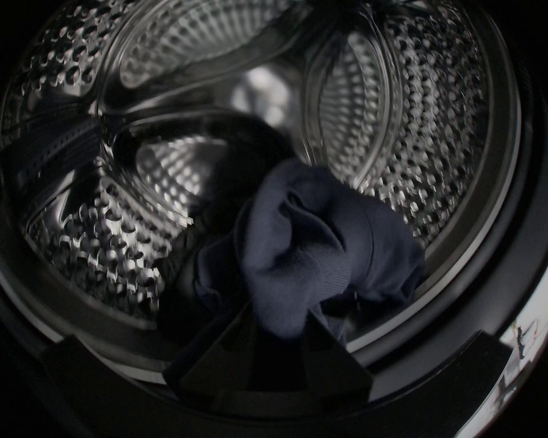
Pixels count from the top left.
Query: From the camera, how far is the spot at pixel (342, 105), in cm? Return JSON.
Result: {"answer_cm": 18}
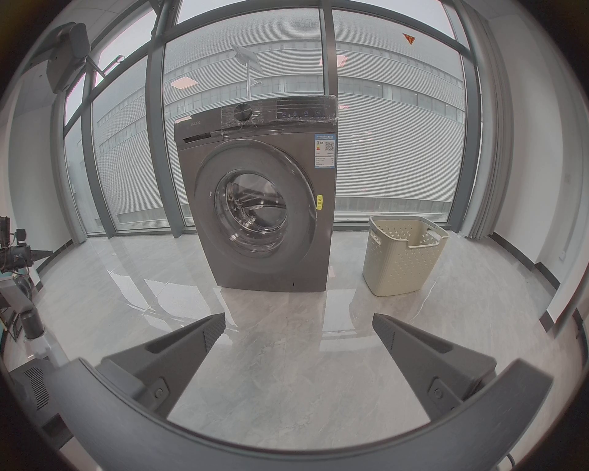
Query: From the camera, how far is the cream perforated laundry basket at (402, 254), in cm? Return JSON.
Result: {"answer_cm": 59}
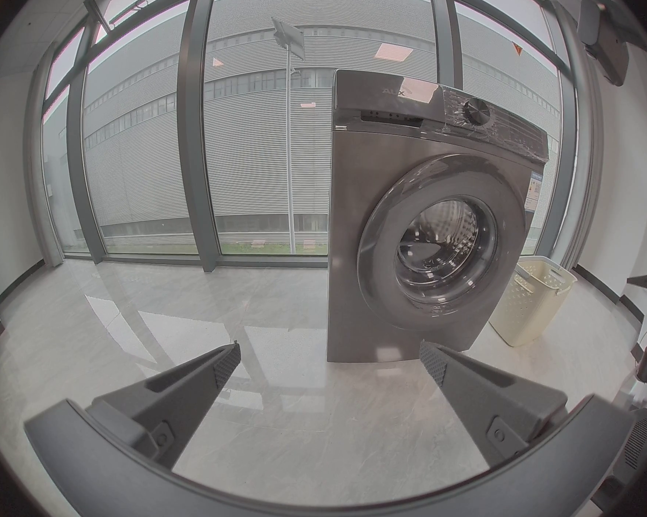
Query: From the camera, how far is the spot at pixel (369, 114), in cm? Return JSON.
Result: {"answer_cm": 28}
